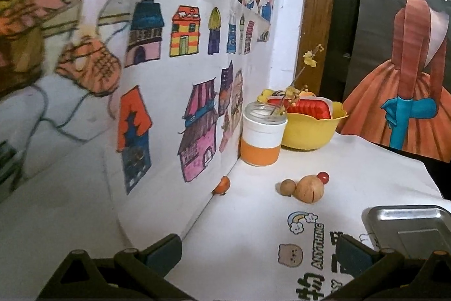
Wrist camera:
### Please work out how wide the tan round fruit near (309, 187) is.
Approx. 0.04 metres

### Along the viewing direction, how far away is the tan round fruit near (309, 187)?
Approx. 0.37 metres

